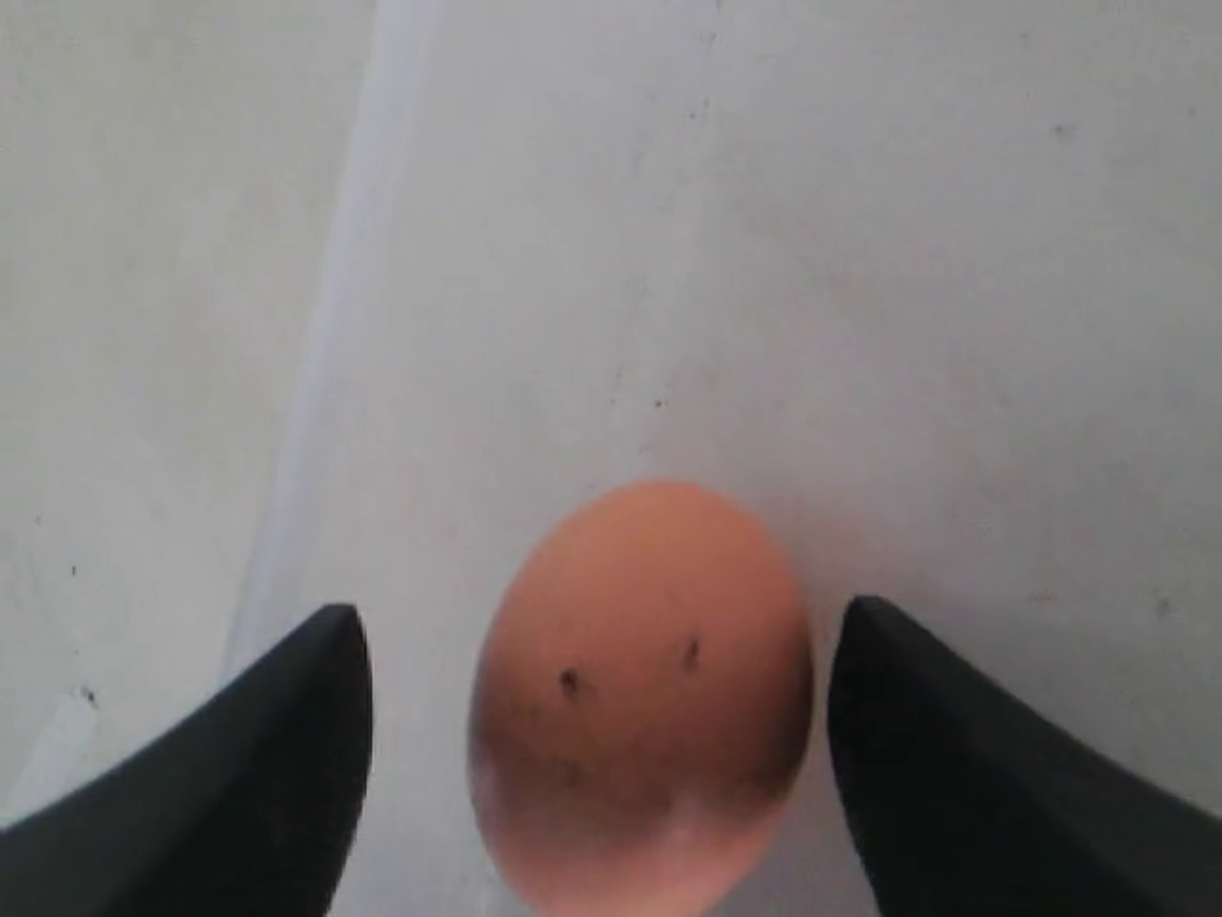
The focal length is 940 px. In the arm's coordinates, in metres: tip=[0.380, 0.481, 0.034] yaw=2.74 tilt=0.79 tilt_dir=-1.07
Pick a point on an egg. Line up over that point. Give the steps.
Egg: pixel (640, 690)
Spot straight below the gripper: (603, 667)
Offset right in the picture ≈ 0.017 m
Offset up in the picture ≈ 0.001 m
Picture right, in the arm's axes = (cos(yaw), sin(yaw)) = (cos(2.74), sin(2.74)) = (-0.920, 0.391)
Picture up, in the arm's axes = (-sin(yaw), cos(yaw)) = (-0.391, -0.920)
Move = offset right × picture right + offset up × picture up = 0.017 × (-0.920, 0.391) + 0.001 × (-0.391, -0.920) = (-0.016, 0.006) m
Target = tip + move = (0.380, 0.481) + (-0.016, 0.006) = (0.364, 0.487) m
Distance to move = √((-0.016)² + 0.006²) = 0.017 m
Lined up before moving (within 0.02 m)? 0.017 < 0.02, so yes
